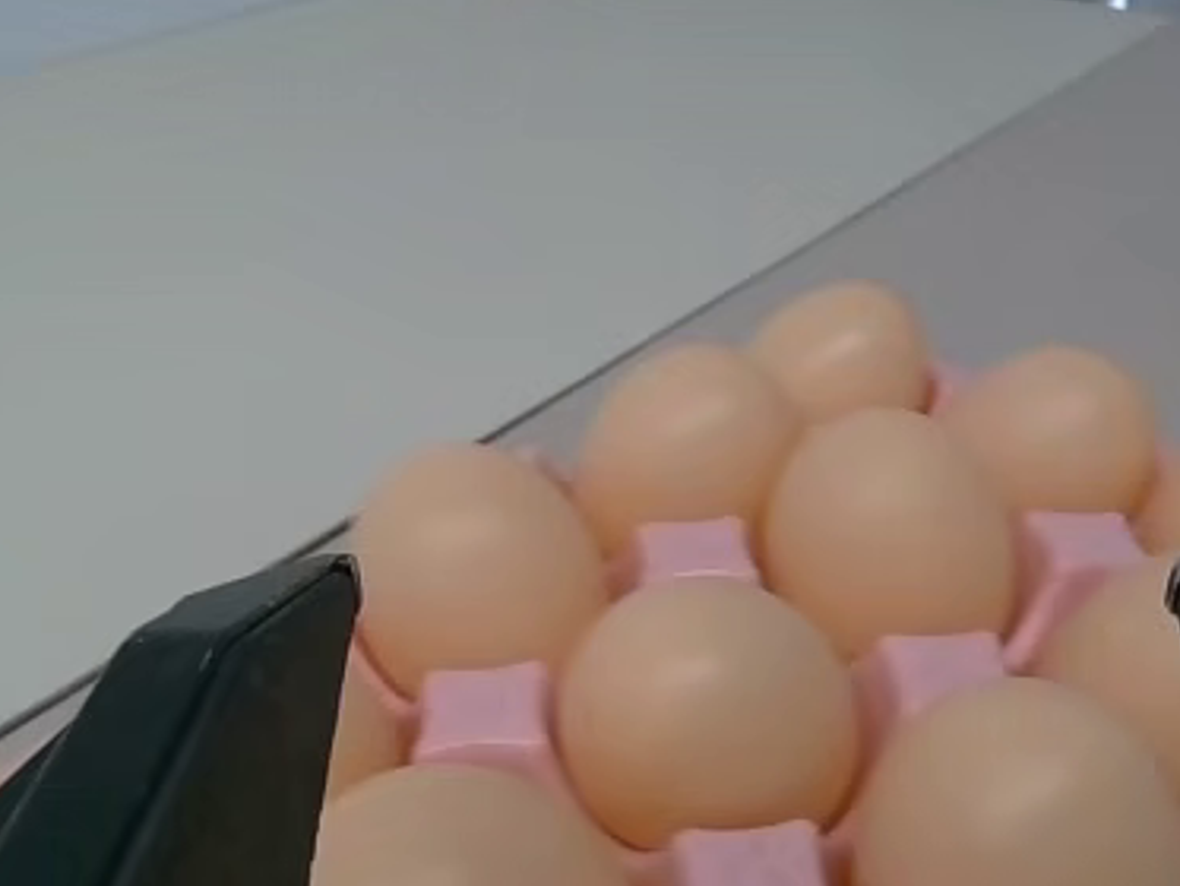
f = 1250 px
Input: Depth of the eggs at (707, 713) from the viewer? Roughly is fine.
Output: ~15 cm
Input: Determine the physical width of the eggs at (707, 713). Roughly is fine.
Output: ~4 cm
